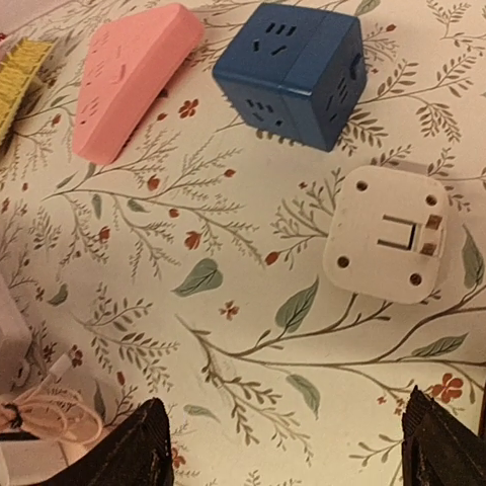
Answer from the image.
If a cover slid in from the right edge of the image, would the white adapter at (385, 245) be hidden after or before the cube at (291, 71)?
(A) after
(B) before
Answer: B
If the wrist rolled 180 degrees so the camera is upside down, would the white adapter show up to the left or right of the cube at (291, 71)?
(A) right
(B) left
Answer: B
